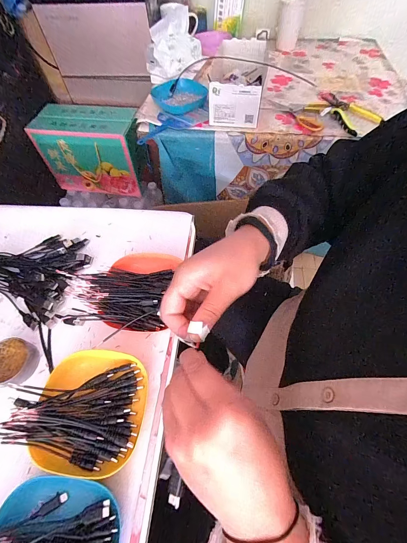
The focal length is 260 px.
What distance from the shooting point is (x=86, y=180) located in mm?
925

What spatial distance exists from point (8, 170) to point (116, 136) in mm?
392

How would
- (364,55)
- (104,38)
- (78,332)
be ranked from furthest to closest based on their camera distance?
(364,55) → (104,38) → (78,332)

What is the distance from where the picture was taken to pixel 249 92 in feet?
1.891

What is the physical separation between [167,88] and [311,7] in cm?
55.2

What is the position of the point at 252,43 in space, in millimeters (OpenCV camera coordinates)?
(132, -613, 696)

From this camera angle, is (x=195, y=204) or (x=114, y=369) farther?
(x=195, y=204)

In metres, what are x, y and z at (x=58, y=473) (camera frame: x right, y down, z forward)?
(-0.164, 0.229, 0.294)

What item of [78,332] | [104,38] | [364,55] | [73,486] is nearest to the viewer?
[73,486]

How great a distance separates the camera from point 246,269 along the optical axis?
0.241m

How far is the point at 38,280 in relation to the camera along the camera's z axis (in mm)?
437

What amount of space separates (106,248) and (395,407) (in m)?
0.465

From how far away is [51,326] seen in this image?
0.414 meters

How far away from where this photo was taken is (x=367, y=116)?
2.115 ft

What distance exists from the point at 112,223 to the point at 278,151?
451mm

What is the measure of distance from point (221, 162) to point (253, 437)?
26.40 inches

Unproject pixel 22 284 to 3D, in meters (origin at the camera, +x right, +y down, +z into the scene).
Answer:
(-0.312, 0.022, 0.446)

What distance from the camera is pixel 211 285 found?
0.808 ft

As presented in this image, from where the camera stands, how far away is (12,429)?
12.10 inches

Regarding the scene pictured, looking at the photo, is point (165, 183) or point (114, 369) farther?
point (165, 183)

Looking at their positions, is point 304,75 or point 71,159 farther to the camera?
point 71,159

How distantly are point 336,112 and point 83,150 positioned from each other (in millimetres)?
731

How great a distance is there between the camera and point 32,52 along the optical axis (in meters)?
0.747
